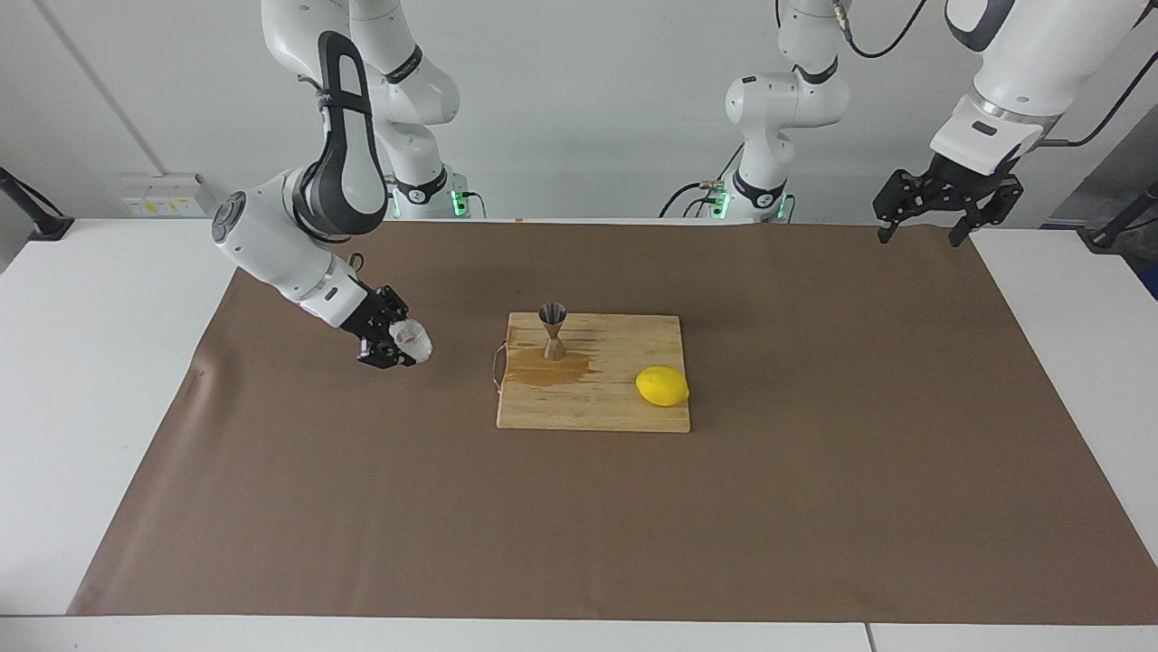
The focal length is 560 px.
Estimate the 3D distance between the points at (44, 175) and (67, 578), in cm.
173.2
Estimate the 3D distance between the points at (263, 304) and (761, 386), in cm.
97.6
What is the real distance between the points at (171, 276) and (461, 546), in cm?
84.9
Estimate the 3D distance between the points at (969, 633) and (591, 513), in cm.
55.5
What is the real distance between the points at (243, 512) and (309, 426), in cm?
16.0
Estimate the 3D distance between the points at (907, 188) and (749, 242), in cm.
57.0
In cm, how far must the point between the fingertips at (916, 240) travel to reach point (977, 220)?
6.9
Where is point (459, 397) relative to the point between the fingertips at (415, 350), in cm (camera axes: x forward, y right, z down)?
4.2, 6.5, 8.4
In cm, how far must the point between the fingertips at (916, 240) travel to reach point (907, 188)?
11.4
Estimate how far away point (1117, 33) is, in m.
0.465
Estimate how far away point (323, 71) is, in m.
0.697
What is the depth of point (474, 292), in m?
1.133
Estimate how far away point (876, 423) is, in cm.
96.7
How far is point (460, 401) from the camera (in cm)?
98.5
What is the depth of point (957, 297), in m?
1.137
